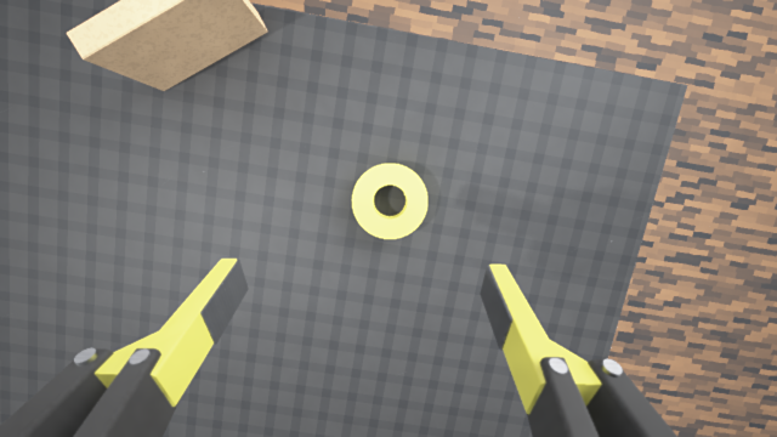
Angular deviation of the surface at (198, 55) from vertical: 0°
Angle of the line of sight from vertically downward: 8°
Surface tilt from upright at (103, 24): 90°
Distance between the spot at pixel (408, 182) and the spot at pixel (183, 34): 20.8 centimetres
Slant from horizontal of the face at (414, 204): 0°
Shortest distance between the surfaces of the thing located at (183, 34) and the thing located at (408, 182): 15.4 centimetres
